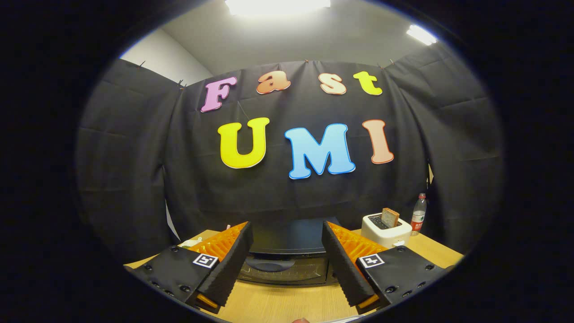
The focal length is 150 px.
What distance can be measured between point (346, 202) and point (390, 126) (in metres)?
0.62

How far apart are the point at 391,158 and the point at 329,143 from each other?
40.7 centimetres

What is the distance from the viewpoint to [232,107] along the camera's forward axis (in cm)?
84.9

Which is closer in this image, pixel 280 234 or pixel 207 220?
pixel 280 234

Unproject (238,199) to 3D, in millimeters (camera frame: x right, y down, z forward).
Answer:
(-290, 203, 761)

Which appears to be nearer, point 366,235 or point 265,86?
point 366,235

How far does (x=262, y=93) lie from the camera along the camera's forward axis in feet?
2.81

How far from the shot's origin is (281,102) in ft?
2.71

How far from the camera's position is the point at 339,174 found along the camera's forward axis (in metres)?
0.74

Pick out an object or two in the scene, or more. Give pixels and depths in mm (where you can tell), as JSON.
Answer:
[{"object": "wooden table", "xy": [287, 303]}, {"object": "toaster oven", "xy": [284, 258], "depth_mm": 258}, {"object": "white toaster", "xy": [386, 229], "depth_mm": 325}, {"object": "clear plastic bottle", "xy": [418, 215]}]

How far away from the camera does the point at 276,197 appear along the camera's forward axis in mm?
752

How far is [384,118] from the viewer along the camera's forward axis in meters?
0.77

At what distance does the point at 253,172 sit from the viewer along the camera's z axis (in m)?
0.77

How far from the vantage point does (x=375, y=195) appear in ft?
2.38

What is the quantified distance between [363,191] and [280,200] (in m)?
0.46

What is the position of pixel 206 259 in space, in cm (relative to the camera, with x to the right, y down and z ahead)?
(-5.0, 6.3, 6.0)

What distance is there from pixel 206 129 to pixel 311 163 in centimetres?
72.7

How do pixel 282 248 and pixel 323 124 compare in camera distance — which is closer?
pixel 282 248
